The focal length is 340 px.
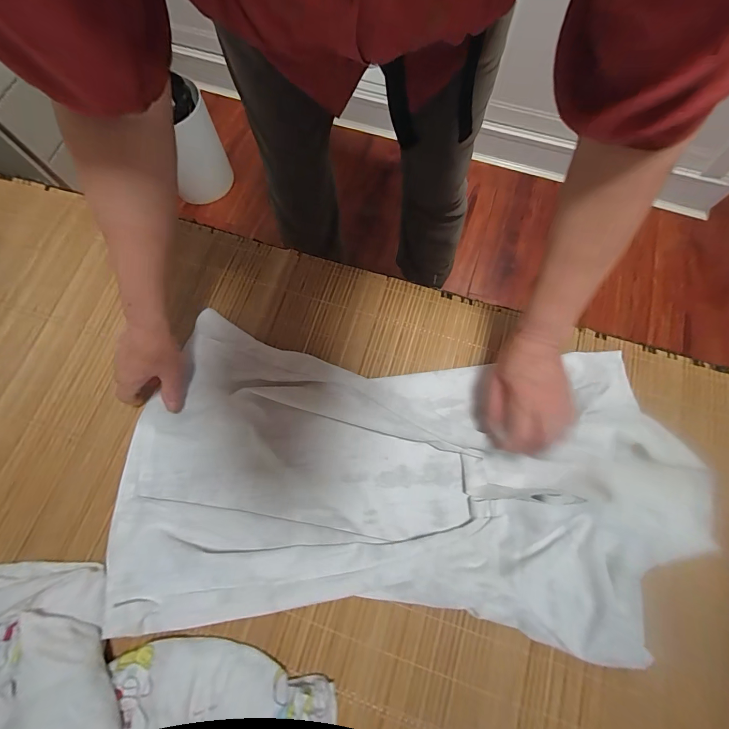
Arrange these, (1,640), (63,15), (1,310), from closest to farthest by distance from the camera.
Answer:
(63,15)
(1,640)
(1,310)

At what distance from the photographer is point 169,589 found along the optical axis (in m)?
0.417

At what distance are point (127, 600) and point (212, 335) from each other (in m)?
0.333

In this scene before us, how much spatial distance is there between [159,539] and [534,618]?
1.452 ft

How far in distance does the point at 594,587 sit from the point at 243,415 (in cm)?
45.8

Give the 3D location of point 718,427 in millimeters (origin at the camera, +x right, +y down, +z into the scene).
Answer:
(471, 82, 448)

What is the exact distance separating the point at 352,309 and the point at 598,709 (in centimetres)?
55.2

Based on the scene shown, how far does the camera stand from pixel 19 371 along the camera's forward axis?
51.6 centimetres

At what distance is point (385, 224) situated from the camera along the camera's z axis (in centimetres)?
104.6

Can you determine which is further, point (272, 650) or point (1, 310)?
point (1, 310)

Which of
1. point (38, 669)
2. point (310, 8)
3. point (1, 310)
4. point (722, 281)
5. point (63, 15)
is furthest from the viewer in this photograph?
point (722, 281)

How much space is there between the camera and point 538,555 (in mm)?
395

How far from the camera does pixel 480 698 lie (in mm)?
381

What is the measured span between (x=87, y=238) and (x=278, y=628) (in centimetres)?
64.8

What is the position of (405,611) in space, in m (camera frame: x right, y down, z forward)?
(0.049, 0.289, 0.410)

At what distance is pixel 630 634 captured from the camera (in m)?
0.354

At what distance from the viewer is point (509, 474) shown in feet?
1.416

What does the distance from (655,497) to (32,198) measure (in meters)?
1.056

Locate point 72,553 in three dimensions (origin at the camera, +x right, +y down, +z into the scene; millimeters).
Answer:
(-367, 236, 446)

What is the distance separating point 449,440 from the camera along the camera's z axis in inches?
17.50

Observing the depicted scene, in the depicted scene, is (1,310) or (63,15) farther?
(1,310)

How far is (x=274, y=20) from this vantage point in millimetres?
239

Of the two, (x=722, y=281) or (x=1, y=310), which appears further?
(x=722, y=281)
